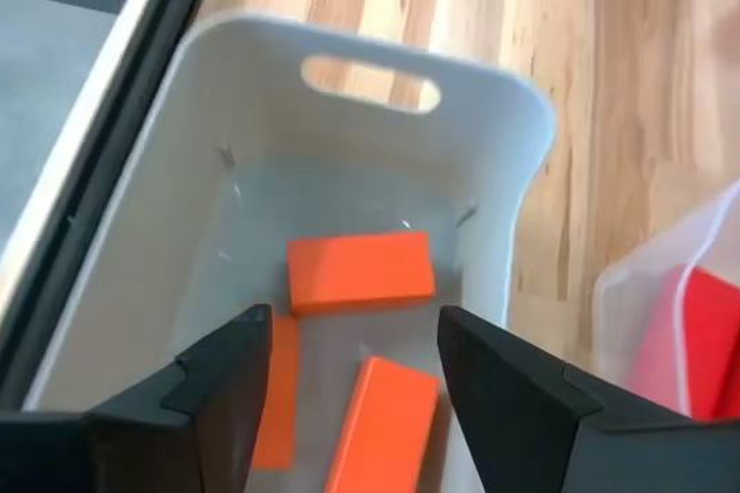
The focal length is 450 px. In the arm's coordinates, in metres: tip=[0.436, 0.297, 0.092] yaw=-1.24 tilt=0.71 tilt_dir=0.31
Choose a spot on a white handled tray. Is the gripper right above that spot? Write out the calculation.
White handled tray: pixel (483, 151)
Going straight down, the gripper lands at: (341, 370)
Error right in the image ≈ 0.062 m
Error up in the image ≈ 0.090 m
Image right, in the arm's axes = (cos(yaw), sin(yaw)) = (cos(-1.24), sin(-1.24)) = (0.325, -0.946)
Image up, in the arm's axes = (-sin(yaw), cos(yaw)) = (0.946, 0.325)
Move = error right × image right + error up × image up = 0.062 × (0.325, -0.946) + 0.090 × (0.946, 0.325) = (0.105, -0.029) m
Target = tip + move = (0.436, 0.297) + (0.105, -0.029) = (0.541, 0.268) m
Distance to move = √(0.105² + (-0.029)²) = 0.109 m
Lined up (within 0.02 m)? 0.109 ≥ 0.02, so no
